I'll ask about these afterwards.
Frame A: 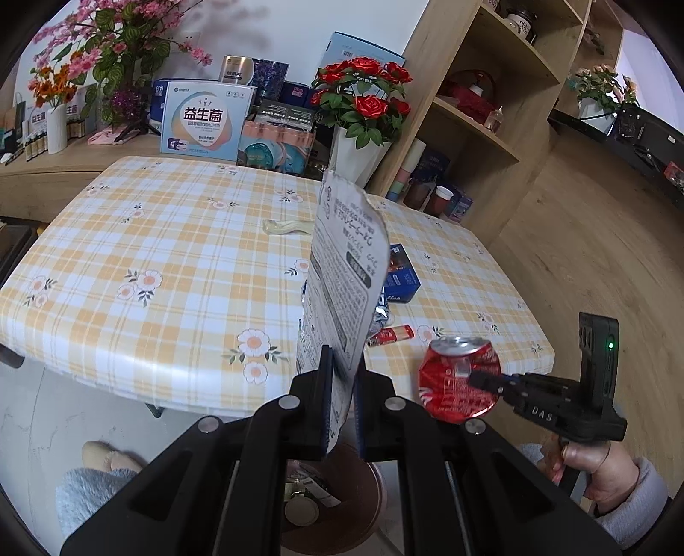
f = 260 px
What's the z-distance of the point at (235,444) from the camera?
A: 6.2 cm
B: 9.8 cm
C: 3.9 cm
A
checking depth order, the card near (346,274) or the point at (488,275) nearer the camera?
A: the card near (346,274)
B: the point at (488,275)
A
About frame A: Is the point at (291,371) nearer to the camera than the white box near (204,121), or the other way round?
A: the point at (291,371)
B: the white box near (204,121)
A
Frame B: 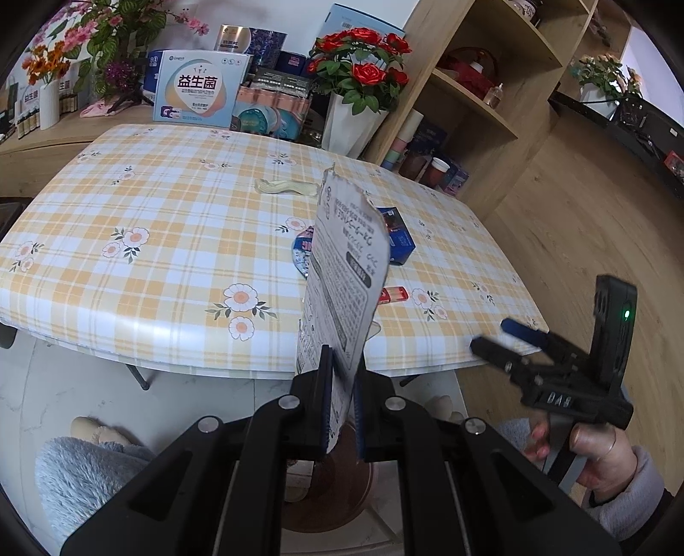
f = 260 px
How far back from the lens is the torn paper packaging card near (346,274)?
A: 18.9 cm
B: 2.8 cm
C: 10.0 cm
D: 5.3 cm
C
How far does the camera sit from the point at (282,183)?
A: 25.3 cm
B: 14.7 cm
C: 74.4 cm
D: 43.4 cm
D
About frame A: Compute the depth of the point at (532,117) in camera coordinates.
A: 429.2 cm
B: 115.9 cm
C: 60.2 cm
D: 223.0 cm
C
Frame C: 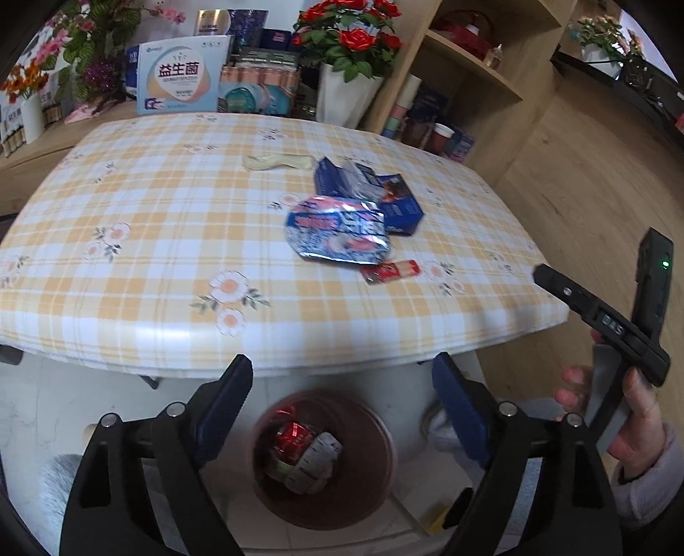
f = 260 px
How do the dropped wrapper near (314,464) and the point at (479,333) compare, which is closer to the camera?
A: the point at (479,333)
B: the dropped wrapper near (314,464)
A
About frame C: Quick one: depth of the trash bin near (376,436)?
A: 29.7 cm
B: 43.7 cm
B
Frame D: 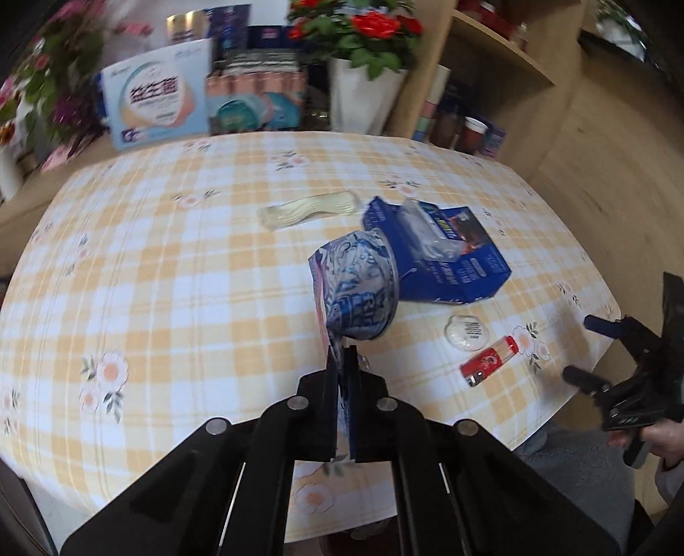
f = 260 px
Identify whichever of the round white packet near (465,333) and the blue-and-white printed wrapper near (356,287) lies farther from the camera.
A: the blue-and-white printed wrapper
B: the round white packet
B
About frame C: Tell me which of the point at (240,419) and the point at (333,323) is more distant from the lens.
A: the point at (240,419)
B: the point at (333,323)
A
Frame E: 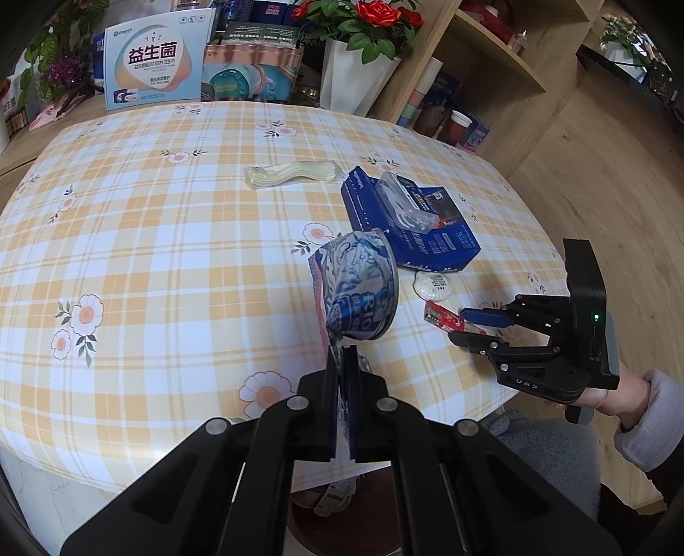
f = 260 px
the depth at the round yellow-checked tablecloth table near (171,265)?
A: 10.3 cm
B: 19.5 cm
B
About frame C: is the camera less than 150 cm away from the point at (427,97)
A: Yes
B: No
A
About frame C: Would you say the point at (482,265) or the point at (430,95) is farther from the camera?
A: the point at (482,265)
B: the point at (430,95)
B
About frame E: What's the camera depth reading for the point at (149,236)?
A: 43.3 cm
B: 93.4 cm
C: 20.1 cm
C
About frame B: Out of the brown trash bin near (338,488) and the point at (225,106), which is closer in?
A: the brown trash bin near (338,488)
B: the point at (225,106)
A
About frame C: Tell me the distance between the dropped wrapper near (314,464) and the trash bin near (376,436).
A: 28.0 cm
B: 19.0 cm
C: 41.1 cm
B
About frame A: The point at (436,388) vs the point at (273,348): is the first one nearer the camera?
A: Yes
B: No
A
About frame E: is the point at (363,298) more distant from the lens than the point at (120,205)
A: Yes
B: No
B
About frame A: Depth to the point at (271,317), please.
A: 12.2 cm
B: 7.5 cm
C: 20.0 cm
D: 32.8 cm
D
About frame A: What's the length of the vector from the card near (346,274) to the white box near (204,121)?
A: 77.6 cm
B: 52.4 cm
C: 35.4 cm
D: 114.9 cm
A
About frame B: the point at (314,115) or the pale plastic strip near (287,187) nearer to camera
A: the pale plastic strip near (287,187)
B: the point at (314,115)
A
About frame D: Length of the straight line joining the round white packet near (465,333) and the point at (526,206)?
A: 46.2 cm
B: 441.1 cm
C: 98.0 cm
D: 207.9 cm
A
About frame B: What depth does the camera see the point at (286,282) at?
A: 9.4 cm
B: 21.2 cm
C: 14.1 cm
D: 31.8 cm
D
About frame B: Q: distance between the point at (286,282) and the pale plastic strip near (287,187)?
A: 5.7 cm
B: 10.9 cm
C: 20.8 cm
C
